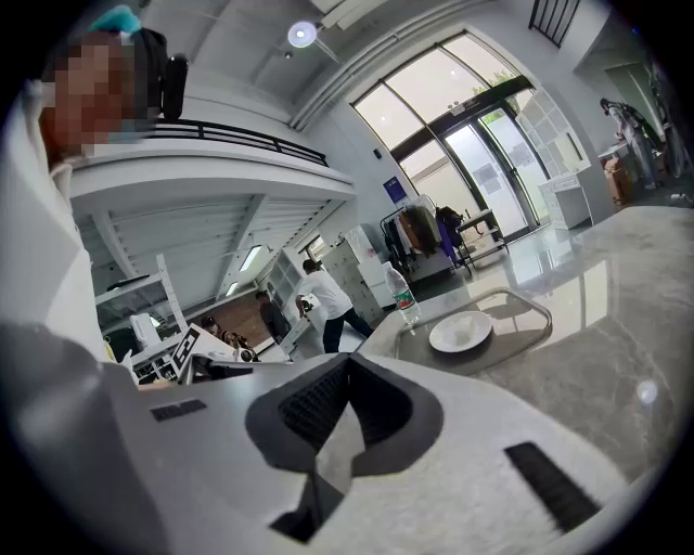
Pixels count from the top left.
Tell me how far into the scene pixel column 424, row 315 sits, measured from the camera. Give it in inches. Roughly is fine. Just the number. 21
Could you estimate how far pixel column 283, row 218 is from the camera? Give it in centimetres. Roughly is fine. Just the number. 330
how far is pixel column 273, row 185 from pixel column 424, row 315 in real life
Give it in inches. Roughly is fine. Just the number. 85
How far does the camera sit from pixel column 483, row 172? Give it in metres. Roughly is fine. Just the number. 2.25
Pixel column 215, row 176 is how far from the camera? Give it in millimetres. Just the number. 1155
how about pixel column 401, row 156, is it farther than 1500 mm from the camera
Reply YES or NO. YES.
